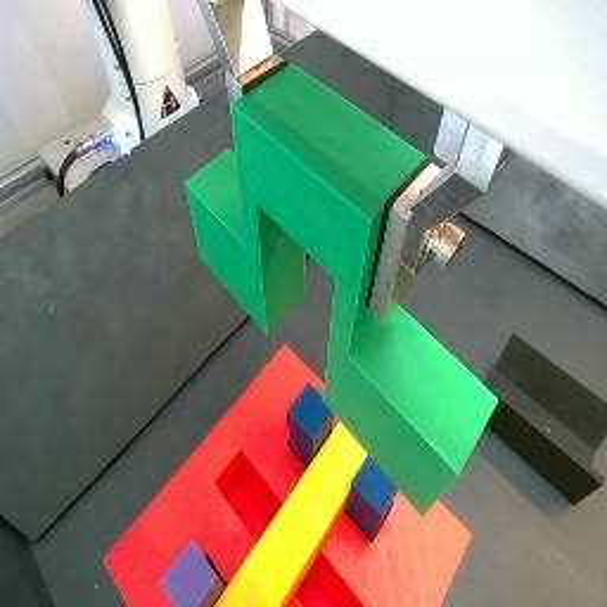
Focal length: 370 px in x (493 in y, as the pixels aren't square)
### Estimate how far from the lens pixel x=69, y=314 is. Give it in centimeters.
39.2

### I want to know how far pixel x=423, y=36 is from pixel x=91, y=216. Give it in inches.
16.4

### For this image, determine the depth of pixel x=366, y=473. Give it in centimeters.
29.9

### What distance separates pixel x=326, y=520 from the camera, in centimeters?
30.8

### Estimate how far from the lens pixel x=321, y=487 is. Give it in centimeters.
32.1

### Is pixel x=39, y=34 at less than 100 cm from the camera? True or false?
true

